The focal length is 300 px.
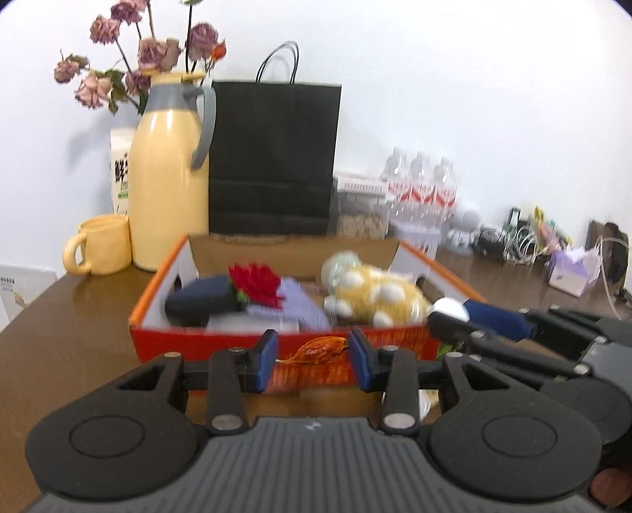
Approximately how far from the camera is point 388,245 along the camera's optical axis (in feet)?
1.486

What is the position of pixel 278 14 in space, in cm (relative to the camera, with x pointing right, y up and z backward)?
(-8.2, 57.4, -49.3)

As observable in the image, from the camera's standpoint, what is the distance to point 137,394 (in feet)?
0.204

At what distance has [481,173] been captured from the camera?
2.239ft

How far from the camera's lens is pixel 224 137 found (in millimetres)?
507

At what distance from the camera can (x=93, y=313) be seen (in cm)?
29.6

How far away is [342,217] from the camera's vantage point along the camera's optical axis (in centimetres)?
57.1

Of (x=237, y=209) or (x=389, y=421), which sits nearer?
(x=389, y=421)

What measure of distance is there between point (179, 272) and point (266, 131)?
32.7 centimetres

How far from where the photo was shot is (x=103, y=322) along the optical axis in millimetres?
285

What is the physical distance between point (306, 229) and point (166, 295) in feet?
1.150

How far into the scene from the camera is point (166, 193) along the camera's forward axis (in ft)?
1.274

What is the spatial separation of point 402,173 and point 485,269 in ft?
0.976

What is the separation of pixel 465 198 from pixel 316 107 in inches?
18.51

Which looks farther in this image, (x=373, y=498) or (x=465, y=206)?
(x=465, y=206)

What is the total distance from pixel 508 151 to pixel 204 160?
30.80 inches

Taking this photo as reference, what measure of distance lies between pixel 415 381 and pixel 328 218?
510 mm

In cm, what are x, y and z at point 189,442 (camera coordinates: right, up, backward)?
(-2.6, -3.7, -4.9)

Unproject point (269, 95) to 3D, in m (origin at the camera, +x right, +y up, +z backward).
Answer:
(-0.084, 0.317, -0.488)

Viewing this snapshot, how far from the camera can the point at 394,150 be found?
626 millimetres

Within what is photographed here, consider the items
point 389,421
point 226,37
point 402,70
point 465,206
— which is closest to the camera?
point 389,421

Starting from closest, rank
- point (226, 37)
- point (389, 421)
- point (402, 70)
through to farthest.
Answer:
1. point (389, 421)
2. point (226, 37)
3. point (402, 70)

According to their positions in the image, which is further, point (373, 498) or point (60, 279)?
point (60, 279)
